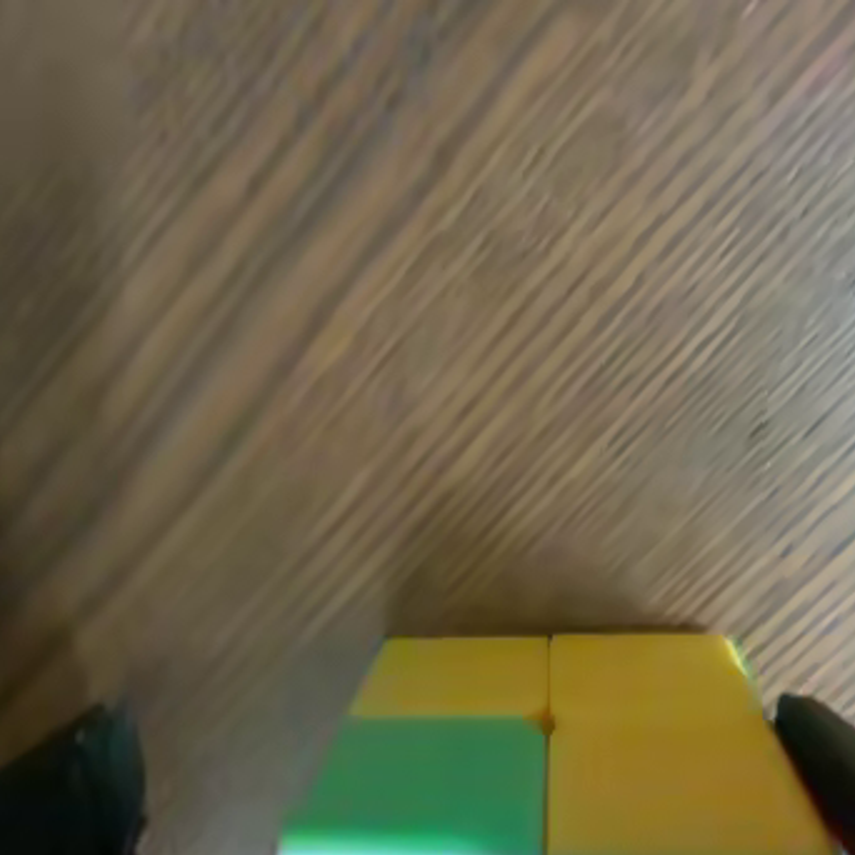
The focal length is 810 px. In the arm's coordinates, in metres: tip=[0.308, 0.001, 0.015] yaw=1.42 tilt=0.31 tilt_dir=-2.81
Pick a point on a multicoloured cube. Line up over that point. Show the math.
Multicoloured cube: at (646, 748)
Spot straight below the gripper: (433, 745)
Error right in the picture ≈ 0.023 m
Error up in the picture ≈ 0.006 m
Picture right, in the arm's axes = (cos(yaw), sin(yaw)) = (cos(1.42), sin(1.42)) = (0.150, 0.989)
Picture up, in the arm's axes = (-sin(yaw), cos(yaw)) = (-0.989, 0.150)
Move = error right * picture right + error up * picture up = 0.023 * (0.150, 0.989) + 0.006 * (-0.989, 0.150) = (-0.002, 0.024) m
Target = tip + move = (0.308, 0.001) + (-0.002, 0.024) = (0.306, 0.025) m
Distance to move = sqrt((-0.002)^2 + 0.024^2) = 0.024 m
Lined up before the move (within 0.02 m)? 0.024 >= 0.02, so no
